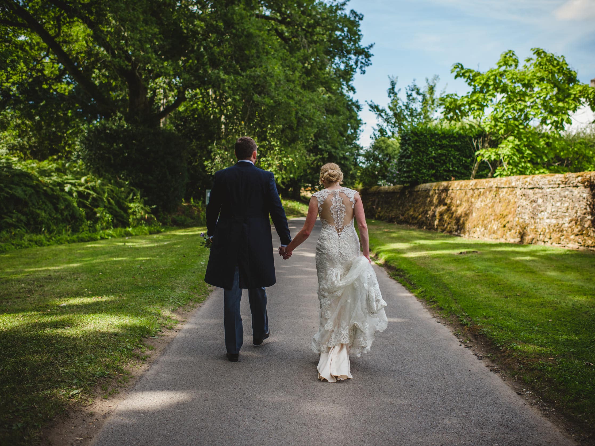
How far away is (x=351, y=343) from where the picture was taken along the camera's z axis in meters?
4.38

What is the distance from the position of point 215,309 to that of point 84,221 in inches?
406

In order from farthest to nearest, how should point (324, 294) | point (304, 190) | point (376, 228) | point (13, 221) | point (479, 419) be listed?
point (304, 190) > point (376, 228) > point (13, 221) > point (324, 294) > point (479, 419)

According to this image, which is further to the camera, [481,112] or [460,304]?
[481,112]

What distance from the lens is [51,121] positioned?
1958 cm

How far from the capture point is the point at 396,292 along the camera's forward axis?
25.4 feet

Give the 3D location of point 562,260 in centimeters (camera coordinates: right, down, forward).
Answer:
(590, 83, 964)

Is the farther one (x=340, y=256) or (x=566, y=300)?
(x=566, y=300)

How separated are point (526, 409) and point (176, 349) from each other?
337cm

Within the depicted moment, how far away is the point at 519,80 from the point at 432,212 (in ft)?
20.1

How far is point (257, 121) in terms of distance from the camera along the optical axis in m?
19.5

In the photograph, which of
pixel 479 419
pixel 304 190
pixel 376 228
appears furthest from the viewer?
pixel 304 190

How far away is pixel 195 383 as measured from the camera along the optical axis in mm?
3861

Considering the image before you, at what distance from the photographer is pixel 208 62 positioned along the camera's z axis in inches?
667

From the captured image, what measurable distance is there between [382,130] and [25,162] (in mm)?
36649

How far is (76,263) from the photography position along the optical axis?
9.28 meters

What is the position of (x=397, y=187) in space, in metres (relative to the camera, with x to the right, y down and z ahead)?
(5.65, -2.02, 24.45)

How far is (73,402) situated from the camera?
11.0 ft

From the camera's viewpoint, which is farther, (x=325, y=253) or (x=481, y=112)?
(x=481, y=112)

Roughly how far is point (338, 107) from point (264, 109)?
8.72 m

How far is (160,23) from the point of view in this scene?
17112 millimetres

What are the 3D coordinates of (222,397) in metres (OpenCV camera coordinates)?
(-0.62, 1.44, 3.58)

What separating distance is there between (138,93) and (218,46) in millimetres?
4668
